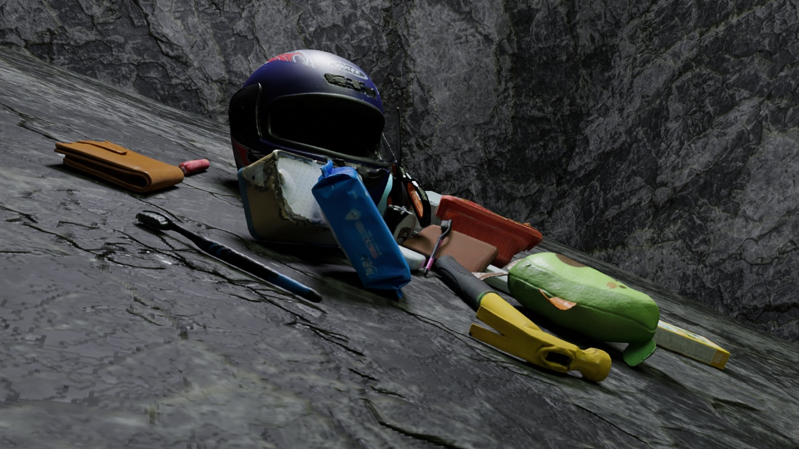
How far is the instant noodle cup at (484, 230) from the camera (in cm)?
101.9
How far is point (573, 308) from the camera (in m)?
0.708
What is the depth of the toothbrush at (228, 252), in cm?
48.1
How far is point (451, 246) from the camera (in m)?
0.845
